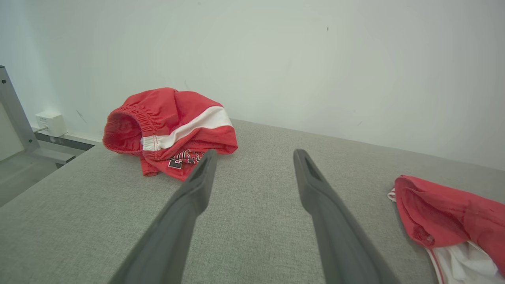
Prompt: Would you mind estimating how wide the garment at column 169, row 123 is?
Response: 11.8 centimeters, roughly.

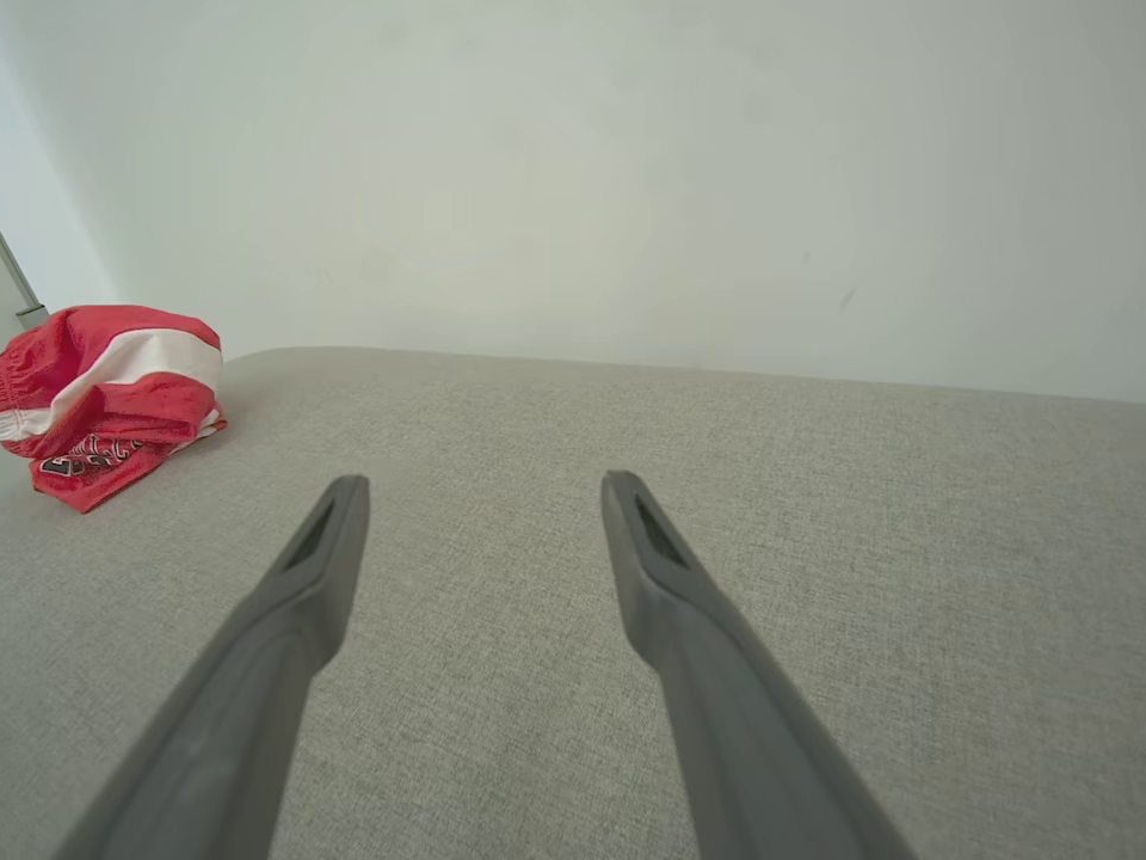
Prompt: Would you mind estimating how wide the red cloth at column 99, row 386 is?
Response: 14.5 centimeters, roughly.

